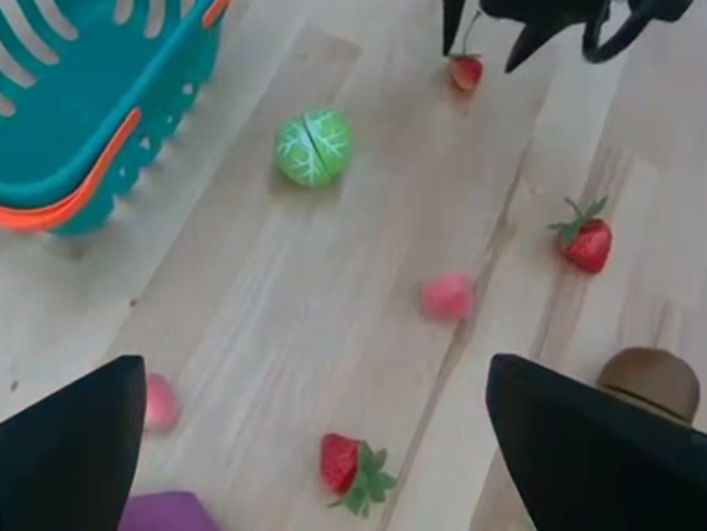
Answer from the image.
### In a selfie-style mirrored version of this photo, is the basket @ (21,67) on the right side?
yes

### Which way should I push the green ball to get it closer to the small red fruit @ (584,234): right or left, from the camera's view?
right

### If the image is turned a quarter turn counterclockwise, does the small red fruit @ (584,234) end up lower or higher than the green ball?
higher

